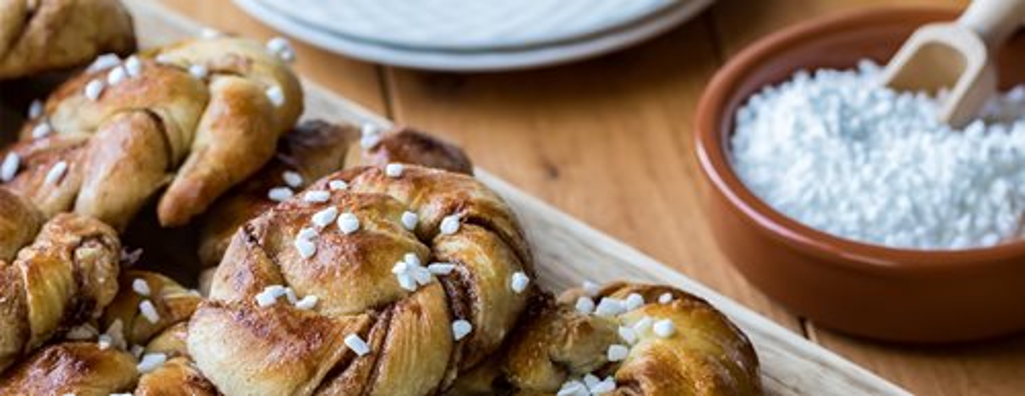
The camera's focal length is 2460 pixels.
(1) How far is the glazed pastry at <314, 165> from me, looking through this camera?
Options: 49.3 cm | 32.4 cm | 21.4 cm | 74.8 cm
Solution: 74.8 cm
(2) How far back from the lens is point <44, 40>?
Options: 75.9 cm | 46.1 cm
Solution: 75.9 cm
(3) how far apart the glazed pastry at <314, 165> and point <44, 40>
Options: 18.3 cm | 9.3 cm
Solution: 9.3 cm
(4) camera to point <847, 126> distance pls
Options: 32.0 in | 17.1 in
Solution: 32.0 in
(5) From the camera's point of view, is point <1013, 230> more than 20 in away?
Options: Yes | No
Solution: Yes
